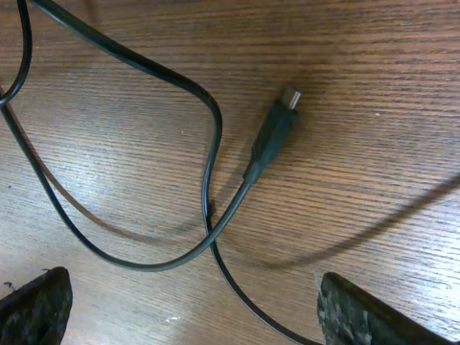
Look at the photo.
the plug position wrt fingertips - right by 28 millimetres, then up by 30 millimetres, then forward by 45 millimetres
